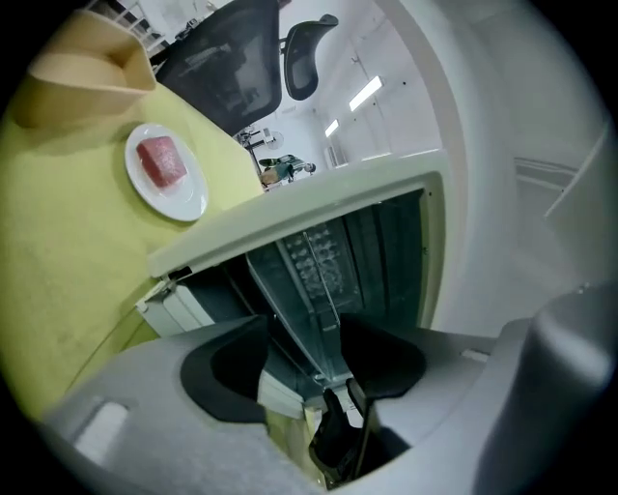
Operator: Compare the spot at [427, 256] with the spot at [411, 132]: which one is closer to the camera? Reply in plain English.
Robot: Going with the spot at [427, 256].
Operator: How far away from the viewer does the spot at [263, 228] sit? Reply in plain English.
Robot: Around 80 millimeters.
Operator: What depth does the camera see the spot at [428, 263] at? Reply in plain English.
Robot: It's 113 millimeters away.
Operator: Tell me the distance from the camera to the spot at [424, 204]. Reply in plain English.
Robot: 96 millimeters, roughly.
